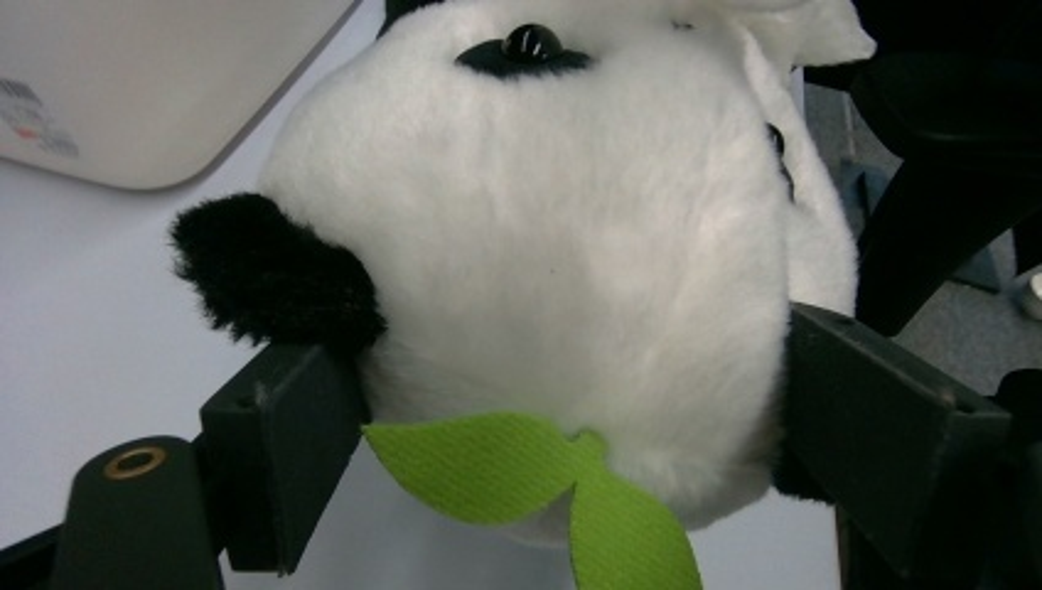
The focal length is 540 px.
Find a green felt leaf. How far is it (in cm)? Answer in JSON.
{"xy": [487, 465], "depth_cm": 7.6}
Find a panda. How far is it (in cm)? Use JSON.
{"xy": [536, 217], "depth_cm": 7.3}
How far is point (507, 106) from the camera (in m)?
0.074
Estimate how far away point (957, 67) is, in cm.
33.9
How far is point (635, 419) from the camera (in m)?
0.081
